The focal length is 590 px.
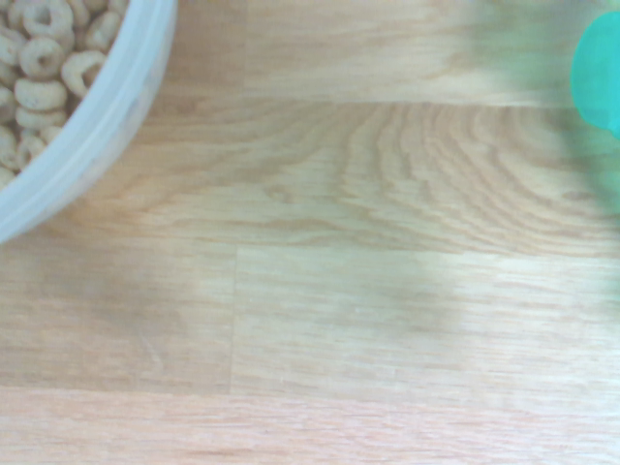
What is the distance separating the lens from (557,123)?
0.192 metres

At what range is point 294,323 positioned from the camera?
0.190 metres

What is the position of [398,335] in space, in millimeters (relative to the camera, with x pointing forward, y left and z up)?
(189, -28, -35)

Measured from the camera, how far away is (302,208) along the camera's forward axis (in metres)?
0.193

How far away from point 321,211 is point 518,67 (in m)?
0.080

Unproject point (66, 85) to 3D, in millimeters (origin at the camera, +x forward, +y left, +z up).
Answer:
(188, 77, 45)

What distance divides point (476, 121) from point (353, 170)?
0.043 meters

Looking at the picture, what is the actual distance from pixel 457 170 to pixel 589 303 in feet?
0.194

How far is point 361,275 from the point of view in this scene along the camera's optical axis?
191 millimetres

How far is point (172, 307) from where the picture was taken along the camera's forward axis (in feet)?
0.628

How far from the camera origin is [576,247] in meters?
0.190

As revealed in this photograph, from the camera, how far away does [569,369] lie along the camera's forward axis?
0.188 metres

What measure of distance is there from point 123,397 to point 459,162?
0.434ft

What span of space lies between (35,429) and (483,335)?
146mm

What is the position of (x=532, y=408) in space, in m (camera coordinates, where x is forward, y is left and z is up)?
(0.187, -0.070, -0.057)

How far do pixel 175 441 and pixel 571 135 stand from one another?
0.160 metres

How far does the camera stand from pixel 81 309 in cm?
19.2

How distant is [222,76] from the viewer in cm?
19.7
